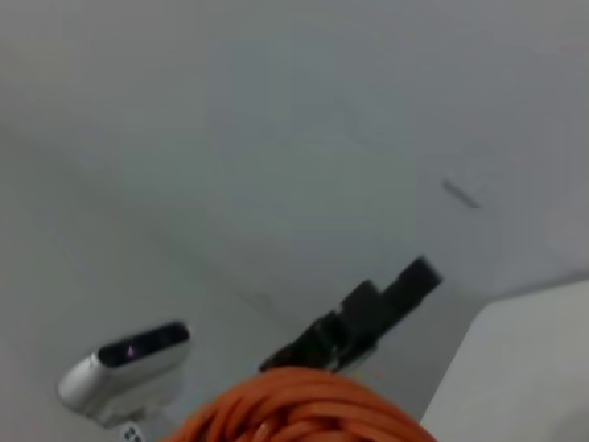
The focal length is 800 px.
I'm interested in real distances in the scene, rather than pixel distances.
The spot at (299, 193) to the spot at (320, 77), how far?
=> 18.2cm
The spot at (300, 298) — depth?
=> 108.6cm
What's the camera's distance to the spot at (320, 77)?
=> 78.3cm
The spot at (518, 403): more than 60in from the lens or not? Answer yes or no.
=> no
